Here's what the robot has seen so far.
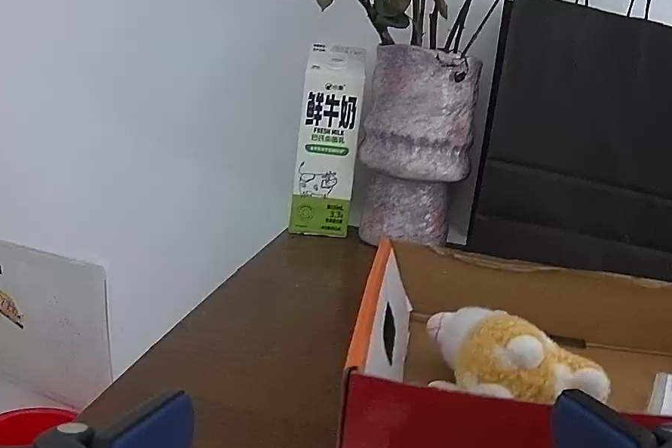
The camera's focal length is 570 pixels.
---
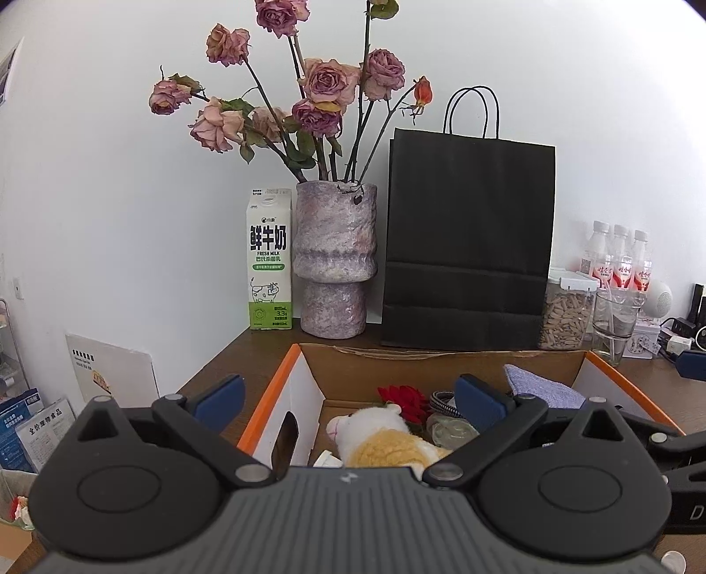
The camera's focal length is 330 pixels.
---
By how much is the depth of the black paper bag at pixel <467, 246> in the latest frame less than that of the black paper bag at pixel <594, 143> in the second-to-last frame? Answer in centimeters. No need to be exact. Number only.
14

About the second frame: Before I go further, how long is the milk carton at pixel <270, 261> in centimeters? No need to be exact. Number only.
24

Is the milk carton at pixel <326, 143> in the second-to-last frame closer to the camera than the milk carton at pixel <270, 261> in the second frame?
No

